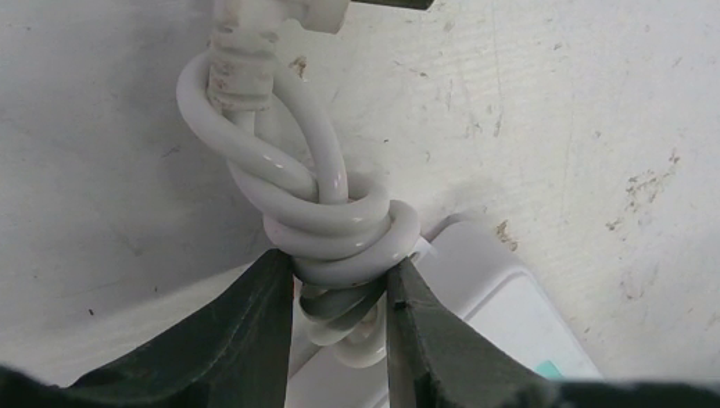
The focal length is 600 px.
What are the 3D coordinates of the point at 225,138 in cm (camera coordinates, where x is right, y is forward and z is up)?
(-2.6, 11.8, 1.3)

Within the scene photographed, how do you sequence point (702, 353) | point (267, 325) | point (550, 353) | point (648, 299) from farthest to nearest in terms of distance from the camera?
point (702, 353) → point (648, 299) → point (550, 353) → point (267, 325)

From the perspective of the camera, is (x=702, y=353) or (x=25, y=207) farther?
(x=702, y=353)

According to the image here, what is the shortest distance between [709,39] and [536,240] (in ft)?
0.293

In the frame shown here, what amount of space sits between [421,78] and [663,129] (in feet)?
0.357

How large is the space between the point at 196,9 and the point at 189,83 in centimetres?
1.6

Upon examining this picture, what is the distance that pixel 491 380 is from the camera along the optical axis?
73mm

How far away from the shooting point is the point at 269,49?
0.115 meters

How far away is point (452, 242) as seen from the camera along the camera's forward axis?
173mm

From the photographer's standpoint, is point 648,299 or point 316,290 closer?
point 316,290

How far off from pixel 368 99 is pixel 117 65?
5.9cm

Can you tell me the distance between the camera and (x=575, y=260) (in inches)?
8.80

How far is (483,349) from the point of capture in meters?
0.087

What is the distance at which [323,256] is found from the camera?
0.132 meters

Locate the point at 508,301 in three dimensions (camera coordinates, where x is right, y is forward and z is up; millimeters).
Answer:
(41, 164, -27)

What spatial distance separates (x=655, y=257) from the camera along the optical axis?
9.83 inches

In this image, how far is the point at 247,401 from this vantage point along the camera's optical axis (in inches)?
3.47

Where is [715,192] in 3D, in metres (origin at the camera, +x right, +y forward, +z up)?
(0.148, 0.249, 0.005)

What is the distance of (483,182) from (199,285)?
88mm

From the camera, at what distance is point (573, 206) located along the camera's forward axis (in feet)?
0.683

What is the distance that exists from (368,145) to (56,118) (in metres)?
0.073

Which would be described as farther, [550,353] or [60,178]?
[550,353]

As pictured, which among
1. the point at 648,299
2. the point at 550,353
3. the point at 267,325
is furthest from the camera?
the point at 648,299
